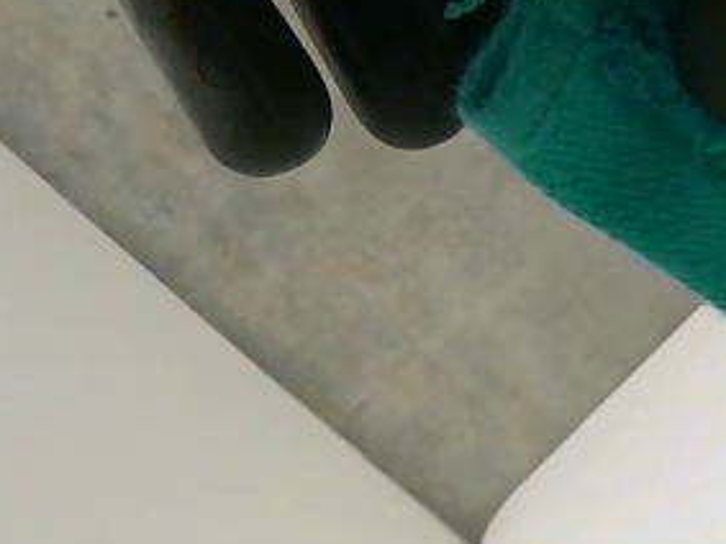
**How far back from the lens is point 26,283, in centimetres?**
65.2 cm

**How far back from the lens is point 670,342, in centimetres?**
76.5 cm

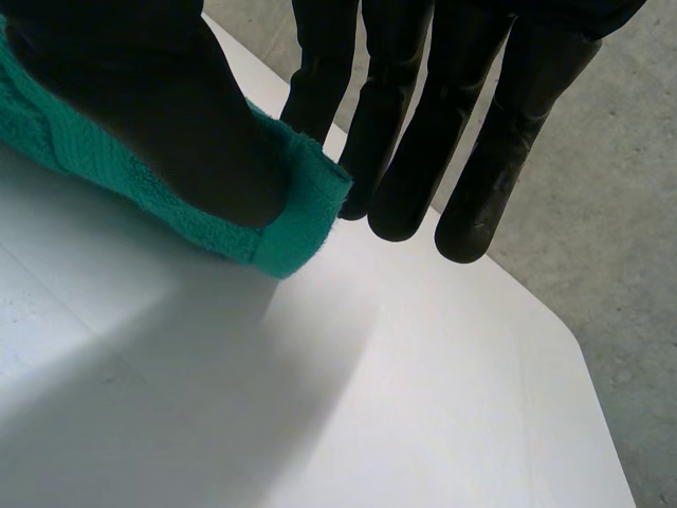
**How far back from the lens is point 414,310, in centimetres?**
34.6 cm

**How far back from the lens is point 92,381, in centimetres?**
15.3 cm

